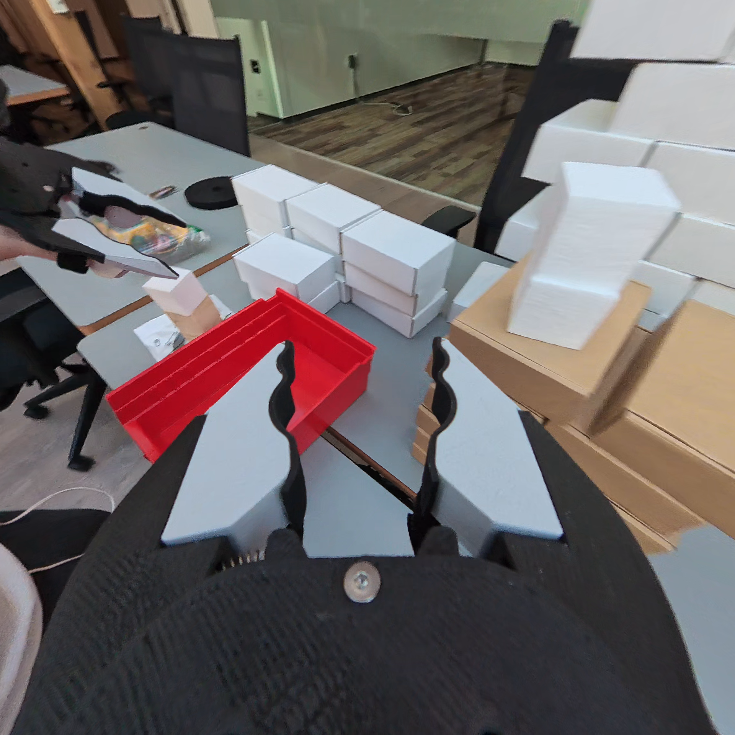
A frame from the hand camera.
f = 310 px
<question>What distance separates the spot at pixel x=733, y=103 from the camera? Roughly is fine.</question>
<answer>I'd estimate 25 cm.</answer>
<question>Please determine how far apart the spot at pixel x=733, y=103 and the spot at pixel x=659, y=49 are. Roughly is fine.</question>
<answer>Best guess: 7 cm.</answer>
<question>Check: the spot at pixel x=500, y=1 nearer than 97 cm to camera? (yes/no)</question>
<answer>no</answer>
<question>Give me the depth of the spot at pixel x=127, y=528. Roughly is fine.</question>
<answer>Looks like 6 cm.</answer>
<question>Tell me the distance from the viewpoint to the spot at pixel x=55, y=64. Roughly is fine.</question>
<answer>It's roughly 293 cm from the lens.</answer>
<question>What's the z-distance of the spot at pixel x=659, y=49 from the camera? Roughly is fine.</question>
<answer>It's 26 cm away.</answer>
